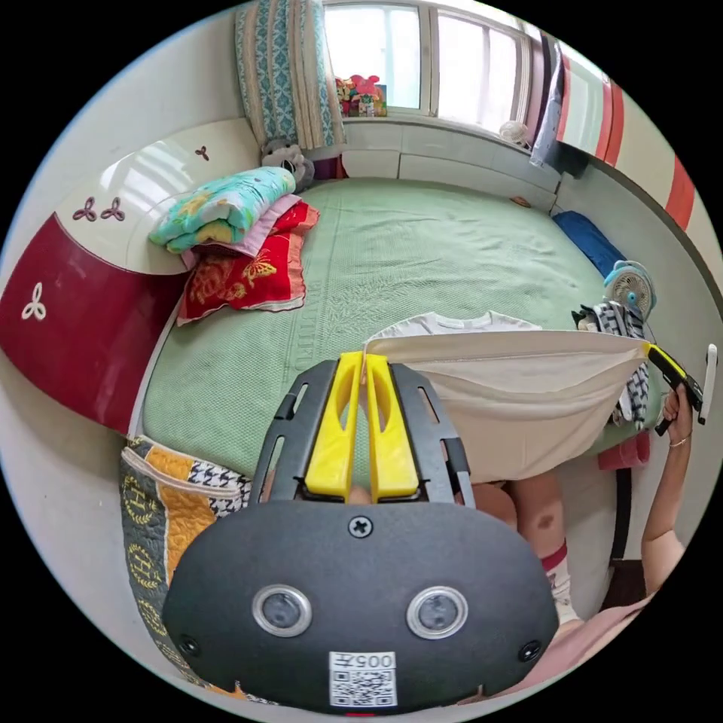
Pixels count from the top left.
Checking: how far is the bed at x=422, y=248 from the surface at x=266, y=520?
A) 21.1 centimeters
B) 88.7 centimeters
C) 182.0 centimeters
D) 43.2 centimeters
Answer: B)
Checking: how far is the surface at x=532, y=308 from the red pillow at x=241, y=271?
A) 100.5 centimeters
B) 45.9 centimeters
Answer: A)
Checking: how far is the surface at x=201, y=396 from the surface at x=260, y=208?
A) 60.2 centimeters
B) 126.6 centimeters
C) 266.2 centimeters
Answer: A)
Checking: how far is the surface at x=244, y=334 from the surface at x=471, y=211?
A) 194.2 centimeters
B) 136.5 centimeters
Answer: B)
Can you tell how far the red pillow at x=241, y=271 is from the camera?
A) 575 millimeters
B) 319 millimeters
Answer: A)
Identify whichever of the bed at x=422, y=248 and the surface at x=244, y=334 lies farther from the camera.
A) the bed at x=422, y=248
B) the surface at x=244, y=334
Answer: A)
